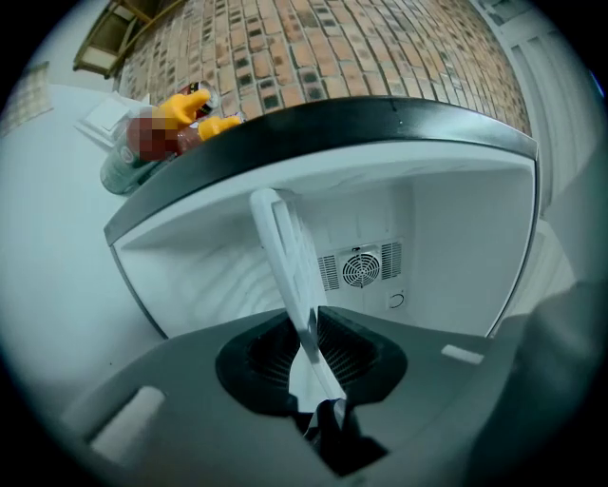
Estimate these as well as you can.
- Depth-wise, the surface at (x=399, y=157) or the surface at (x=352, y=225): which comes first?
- the surface at (x=399, y=157)
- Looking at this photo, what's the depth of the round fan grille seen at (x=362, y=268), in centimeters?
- 29.5 centimeters
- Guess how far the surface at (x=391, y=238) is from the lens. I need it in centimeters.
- 27.0 centimeters
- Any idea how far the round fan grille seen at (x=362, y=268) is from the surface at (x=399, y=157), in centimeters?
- 27.7 centimeters
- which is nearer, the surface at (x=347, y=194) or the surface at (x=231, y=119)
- the surface at (x=231, y=119)
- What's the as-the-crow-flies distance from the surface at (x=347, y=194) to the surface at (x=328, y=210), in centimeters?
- 4.5 centimeters
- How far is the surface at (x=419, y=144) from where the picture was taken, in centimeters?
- 4.5 centimeters
